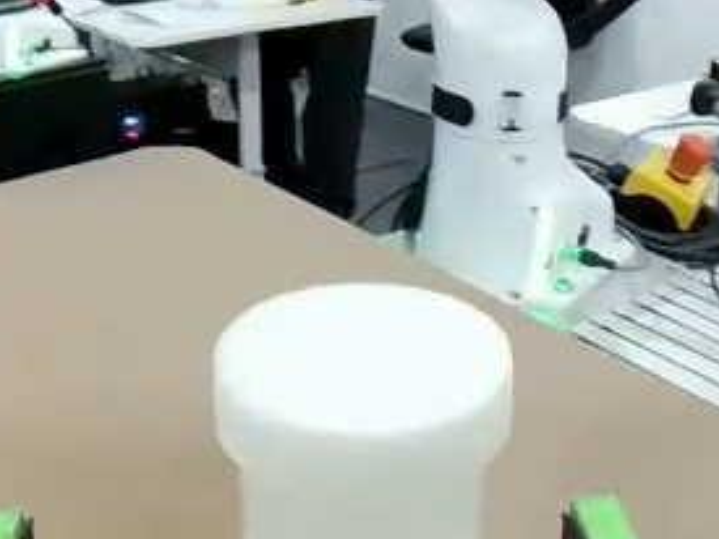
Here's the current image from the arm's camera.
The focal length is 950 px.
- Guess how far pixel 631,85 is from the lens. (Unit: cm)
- ~299.6 cm
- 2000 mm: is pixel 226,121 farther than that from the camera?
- Yes
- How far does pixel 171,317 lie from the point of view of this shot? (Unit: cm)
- ~52.1 cm
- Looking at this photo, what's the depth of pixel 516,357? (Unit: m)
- ~0.483 m
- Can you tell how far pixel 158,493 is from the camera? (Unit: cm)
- ~38.4 cm
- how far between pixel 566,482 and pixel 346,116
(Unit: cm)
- ~212.5 cm
